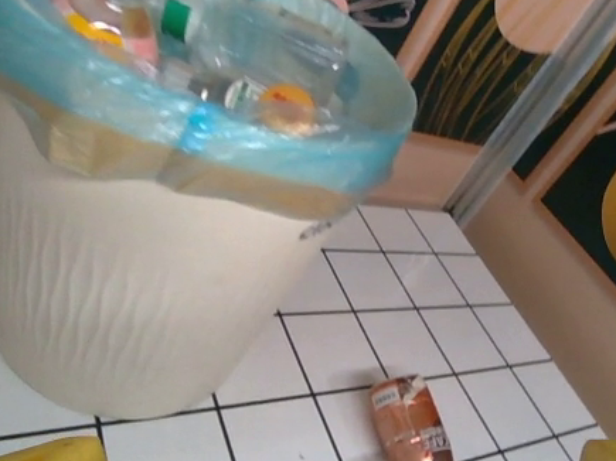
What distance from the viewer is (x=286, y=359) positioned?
56.1cm

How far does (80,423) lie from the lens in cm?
43.0

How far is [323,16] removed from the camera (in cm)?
45.6

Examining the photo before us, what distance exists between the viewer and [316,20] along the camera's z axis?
0.460 m

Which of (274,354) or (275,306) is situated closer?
(275,306)

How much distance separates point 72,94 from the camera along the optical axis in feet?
0.789

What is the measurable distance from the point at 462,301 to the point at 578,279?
18.7cm

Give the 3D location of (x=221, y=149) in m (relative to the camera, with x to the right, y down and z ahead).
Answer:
(-0.039, -0.036, 0.257)

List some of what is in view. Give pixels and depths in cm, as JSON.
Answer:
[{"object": "light blue bag", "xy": [351, 132], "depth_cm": 28.5}, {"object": "plastic bottles", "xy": [411, 417], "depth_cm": 49.5}]

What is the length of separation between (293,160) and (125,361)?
0.203 meters

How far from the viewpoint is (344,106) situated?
44.5 centimetres

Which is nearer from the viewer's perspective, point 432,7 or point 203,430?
point 203,430

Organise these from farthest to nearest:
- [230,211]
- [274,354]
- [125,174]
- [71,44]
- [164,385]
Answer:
[274,354], [164,385], [230,211], [125,174], [71,44]

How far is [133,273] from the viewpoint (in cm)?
32.4

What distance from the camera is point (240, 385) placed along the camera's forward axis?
51.5 centimetres

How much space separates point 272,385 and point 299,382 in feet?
0.098

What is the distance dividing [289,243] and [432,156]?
59.9 cm

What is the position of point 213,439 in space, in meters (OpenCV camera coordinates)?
(-0.080, 0.176, 0.465)
